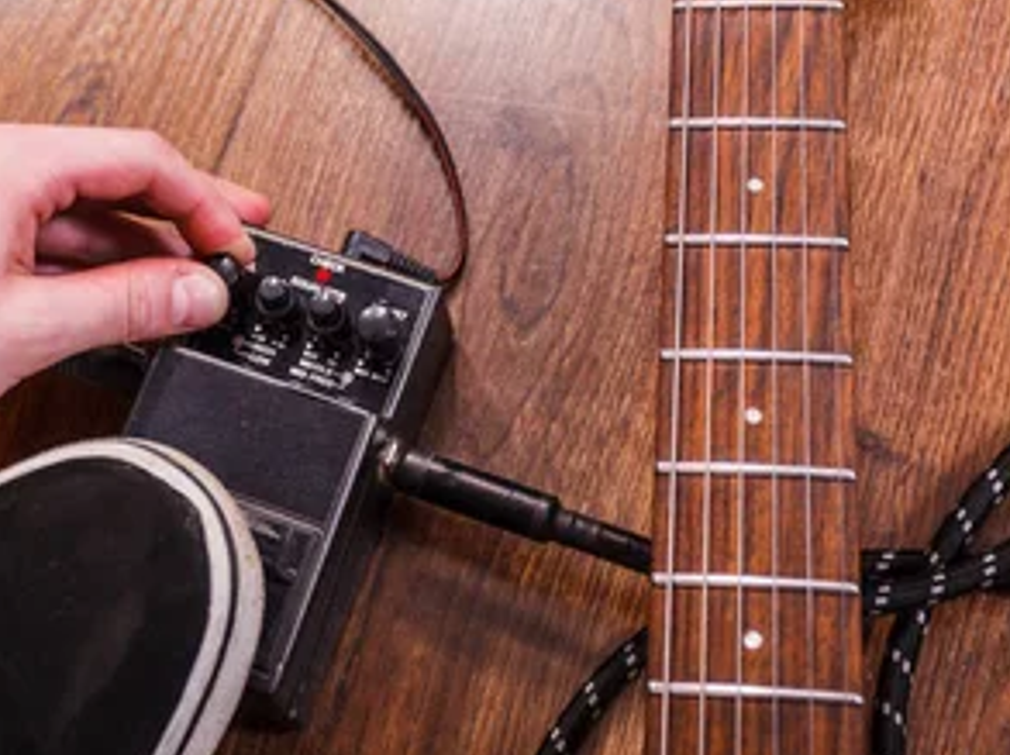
Between the point at (946, 108) and the cable jack plug seen at (508, 505), how far is it, in millimetres? 177mm.
Work out how far the guitar fretboard seen at (753, 349) is from the camera's viewpoint. Give it in millimetres. 647mm.
Compute the depth of the cable jack plug seen at (508, 505) in camera coordinates. Give it in millimetres. 665mm.
